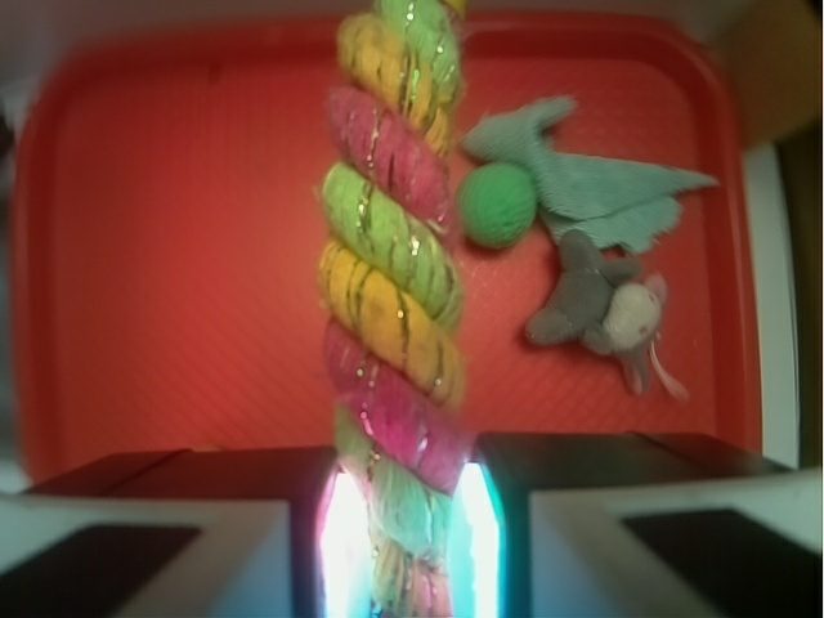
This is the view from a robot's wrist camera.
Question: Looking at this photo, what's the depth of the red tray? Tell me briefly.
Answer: Approximately 24.0 centimeters.

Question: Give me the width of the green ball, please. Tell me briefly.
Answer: roughly 3.6 centimeters

